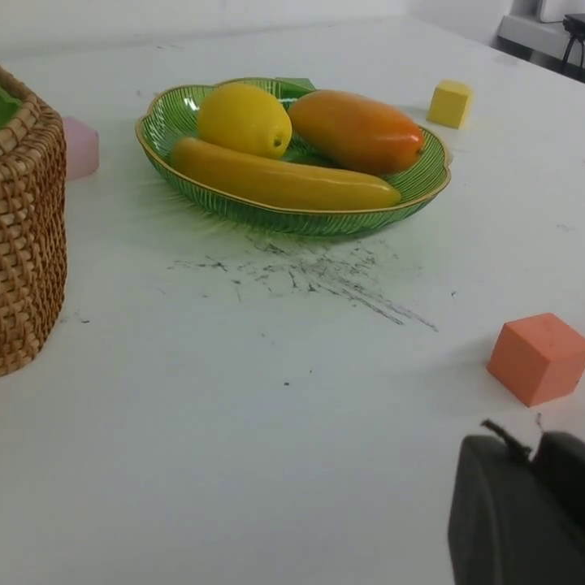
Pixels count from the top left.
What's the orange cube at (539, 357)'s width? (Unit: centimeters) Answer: approx. 5 centimeters
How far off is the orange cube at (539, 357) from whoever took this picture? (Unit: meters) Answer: approx. 0.40 meters
